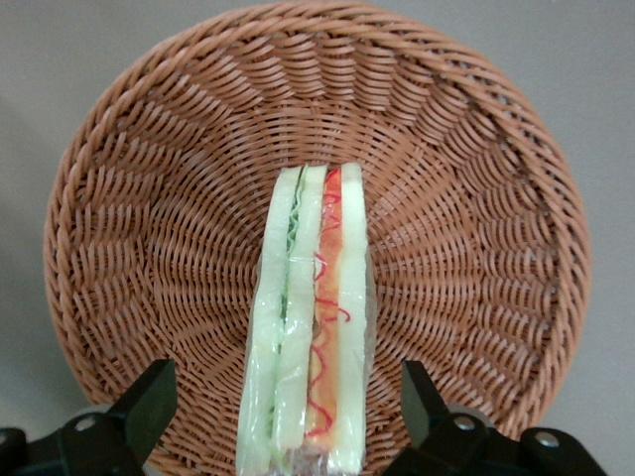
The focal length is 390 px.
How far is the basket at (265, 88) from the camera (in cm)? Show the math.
Actual size ≈ 28.5 cm
Edge pixels: (45, 238), (586, 238)
Apparent size = 586 − 45 = 541 px
Depth = focal length × actual size ÷ apparent size = 390 × 28.5 ÷ 541 = 20.5 cm
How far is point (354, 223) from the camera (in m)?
0.189
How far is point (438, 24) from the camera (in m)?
0.223
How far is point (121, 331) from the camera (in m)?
0.246
